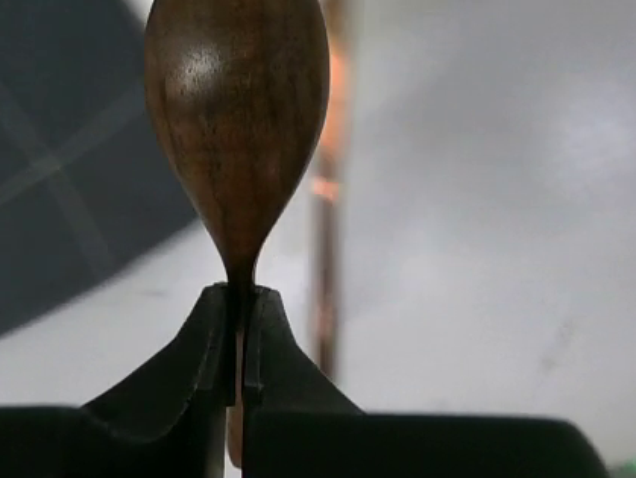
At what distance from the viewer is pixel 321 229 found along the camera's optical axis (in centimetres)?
23.2

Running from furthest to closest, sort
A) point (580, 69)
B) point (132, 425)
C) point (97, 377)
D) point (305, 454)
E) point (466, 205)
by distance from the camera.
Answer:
point (97, 377), point (466, 205), point (580, 69), point (132, 425), point (305, 454)

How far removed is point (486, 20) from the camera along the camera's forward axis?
19.3cm

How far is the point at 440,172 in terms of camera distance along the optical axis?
0.713 feet

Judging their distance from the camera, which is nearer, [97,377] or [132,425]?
[132,425]

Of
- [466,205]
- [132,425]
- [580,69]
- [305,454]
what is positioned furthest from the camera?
[466,205]

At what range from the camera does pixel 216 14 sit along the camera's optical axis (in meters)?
0.111

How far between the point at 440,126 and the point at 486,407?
0.129 metres

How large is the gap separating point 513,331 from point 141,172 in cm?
16.0

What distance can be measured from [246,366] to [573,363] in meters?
0.196

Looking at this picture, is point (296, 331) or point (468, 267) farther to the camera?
point (296, 331)

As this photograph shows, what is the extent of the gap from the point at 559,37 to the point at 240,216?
129 millimetres

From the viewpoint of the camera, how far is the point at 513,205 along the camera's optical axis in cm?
22.1

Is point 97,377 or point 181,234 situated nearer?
point 181,234

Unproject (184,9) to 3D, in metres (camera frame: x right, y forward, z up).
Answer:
(-0.026, 0.113, 0.045)

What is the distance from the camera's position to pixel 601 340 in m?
0.245

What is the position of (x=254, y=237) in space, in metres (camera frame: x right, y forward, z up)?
(-0.014, 0.131, 0.000)

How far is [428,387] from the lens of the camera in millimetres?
263

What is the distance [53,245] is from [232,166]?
0.495ft

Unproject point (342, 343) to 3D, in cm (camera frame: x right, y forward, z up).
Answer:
(1.0, 25.6, -4.4)

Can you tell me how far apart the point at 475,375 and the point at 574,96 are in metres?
0.120

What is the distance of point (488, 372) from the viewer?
0.843 ft

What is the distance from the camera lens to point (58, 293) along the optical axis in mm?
248
